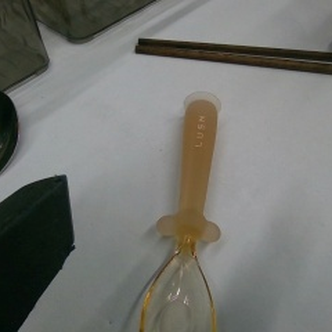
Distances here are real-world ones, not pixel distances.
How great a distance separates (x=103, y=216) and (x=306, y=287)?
93mm

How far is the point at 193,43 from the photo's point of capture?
21.5 centimetres

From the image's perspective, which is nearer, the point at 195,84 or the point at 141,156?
the point at 141,156

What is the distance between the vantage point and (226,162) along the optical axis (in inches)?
6.18

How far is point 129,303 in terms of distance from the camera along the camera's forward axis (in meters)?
0.118

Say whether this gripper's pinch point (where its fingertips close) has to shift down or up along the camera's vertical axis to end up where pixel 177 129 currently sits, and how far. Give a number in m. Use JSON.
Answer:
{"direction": "up", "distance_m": 0.027}

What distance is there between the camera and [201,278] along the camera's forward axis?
123 mm

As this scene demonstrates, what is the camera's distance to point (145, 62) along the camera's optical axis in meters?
0.204

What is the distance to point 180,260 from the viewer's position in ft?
0.392

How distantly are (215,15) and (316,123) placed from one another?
0.419 ft

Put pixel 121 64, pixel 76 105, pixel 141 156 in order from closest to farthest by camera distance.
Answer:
1. pixel 141 156
2. pixel 76 105
3. pixel 121 64

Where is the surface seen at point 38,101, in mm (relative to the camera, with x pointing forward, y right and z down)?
(180, -74, -38)

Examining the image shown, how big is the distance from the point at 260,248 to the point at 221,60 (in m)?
0.134

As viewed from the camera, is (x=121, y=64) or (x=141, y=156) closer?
(x=141, y=156)

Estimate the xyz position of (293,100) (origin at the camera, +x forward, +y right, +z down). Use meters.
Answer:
(0.186, 0.082, -0.042)

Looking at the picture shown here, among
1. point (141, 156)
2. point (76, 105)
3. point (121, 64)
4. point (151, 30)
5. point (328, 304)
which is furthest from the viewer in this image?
point (151, 30)

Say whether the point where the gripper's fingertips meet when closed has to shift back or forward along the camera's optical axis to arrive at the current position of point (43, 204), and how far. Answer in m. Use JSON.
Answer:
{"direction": "back", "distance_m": 0.035}

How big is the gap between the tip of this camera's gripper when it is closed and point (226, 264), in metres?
0.039

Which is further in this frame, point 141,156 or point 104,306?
point 141,156

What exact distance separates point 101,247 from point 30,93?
0.108 meters

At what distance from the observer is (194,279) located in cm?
12.3

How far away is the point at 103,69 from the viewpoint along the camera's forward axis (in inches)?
7.81

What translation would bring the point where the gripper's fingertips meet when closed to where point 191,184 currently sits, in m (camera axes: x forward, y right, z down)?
(0.023, -0.008, 0.002)

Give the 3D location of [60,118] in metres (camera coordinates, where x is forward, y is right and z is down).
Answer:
(0.173, -0.059, -0.027)

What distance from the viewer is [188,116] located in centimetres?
15.5

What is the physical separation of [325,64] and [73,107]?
0.173 metres

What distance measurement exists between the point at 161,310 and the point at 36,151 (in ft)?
0.330
